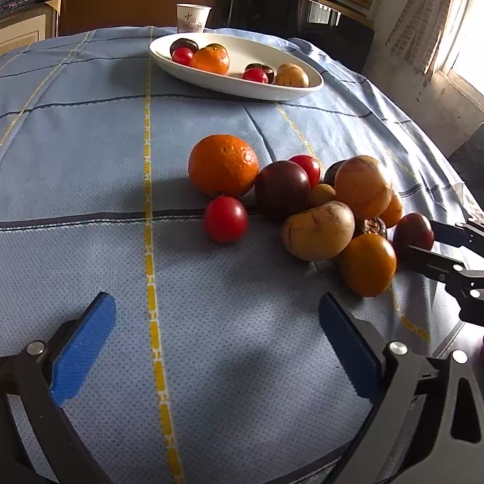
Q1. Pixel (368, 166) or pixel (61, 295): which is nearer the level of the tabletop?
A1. Pixel (61, 295)

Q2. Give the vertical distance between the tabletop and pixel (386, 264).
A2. About 3.1 cm

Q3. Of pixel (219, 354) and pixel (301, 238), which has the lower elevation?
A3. Pixel (219, 354)

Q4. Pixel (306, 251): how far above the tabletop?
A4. About 2.0 cm

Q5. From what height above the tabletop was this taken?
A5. About 12.8 cm

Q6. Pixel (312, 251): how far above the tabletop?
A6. About 2.1 cm

